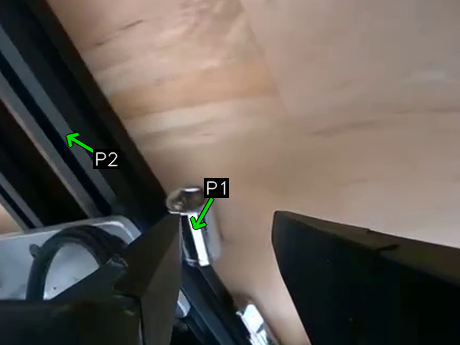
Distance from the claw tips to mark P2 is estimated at 61 millimetres.
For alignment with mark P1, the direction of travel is left.
